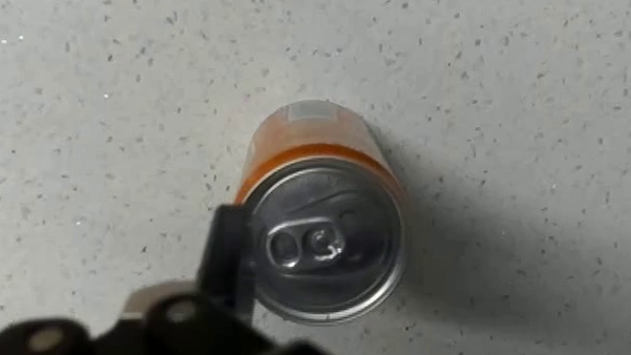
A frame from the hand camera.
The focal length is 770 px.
distance from camera to the point at (612,149)? (in m) Number only. Answer: 0.337
Estimate how far from the lens the point at (595,11) is. (in m) Number only. Answer: 0.323
Estimate, in the real 3D scene, the distance from the point at (165,216) to the point at (395,140). (in m) Number only. Answer: 0.105
What is the depth value of the point at (172,96)? (in m) Number only. Answer: 0.324
Is the point at (165,216) nearer than 0.6 m to the camera or not? Reply YES or NO. Answer: YES
Tell me if the point at (135,235) is beyond 0.19 m from the camera. Reply YES or NO. Answer: YES
Range to the point at (215,204)? (in m) Number only. Answer: 0.336
